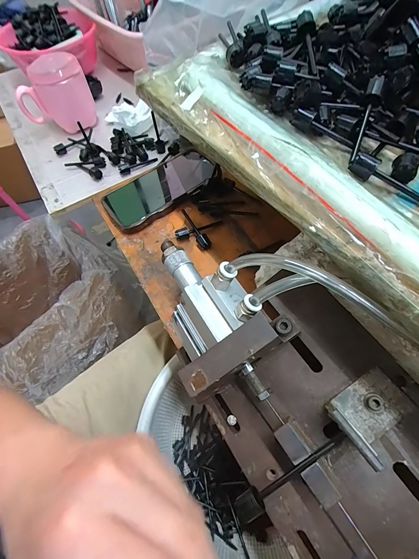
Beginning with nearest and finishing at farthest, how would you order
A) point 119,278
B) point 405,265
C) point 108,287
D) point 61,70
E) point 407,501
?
point 405,265 → point 407,501 → point 61,70 → point 108,287 → point 119,278

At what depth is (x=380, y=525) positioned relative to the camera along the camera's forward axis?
0.176 metres

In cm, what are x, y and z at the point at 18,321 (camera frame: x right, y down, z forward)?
(-58.2, 12.9, 81.0)

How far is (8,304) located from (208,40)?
2.583ft

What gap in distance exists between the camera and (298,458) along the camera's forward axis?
176 millimetres

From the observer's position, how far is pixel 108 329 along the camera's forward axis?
612mm

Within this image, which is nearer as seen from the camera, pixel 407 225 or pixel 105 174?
pixel 407 225

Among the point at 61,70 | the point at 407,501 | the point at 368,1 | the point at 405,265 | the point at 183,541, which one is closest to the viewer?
the point at 183,541

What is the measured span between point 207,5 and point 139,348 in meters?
0.456

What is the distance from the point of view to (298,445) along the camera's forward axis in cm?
17.9

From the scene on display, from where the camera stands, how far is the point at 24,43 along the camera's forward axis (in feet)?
1.592

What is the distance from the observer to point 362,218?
157 millimetres

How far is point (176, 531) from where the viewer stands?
4.43 inches

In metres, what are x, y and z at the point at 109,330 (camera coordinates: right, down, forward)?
(-0.230, 0.119, 0.614)

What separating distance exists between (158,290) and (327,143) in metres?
0.222

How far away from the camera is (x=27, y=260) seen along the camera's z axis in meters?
0.741

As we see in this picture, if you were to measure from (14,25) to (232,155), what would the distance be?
2.037 ft

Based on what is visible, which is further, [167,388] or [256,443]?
[167,388]

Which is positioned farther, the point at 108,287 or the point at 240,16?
the point at 108,287

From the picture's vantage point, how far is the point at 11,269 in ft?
2.323

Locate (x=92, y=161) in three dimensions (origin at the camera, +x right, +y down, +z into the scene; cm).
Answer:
(-18.5, -18.7, 41.9)

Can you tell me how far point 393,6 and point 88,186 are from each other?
1.297 feet
